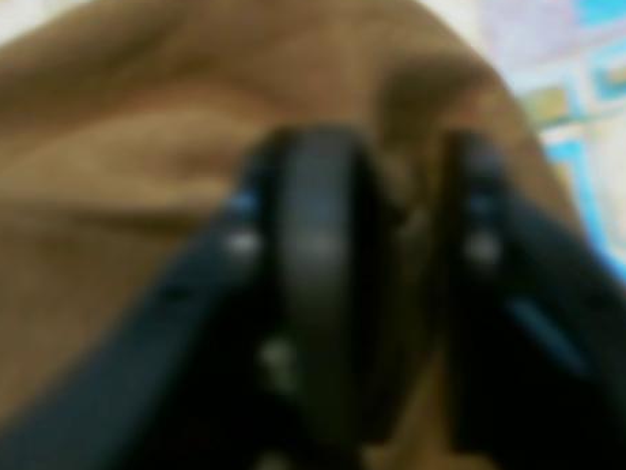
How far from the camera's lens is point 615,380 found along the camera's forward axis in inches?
2.63

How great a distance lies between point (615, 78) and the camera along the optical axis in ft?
0.37

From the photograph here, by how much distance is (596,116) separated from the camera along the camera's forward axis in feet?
0.37

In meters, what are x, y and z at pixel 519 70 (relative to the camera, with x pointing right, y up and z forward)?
(0.033, 0.027, 0.117)

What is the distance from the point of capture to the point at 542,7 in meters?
0.12

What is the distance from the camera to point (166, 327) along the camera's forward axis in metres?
0.08

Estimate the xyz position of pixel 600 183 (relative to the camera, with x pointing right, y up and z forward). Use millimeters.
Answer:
(45, 8, 113)

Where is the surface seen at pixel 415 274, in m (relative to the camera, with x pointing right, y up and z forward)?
(0.015, -0.006, 0.106)

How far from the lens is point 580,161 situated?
0.11 metres

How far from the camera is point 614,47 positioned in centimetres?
11.4

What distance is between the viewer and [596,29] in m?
0.12

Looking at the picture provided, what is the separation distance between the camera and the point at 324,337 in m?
0.10
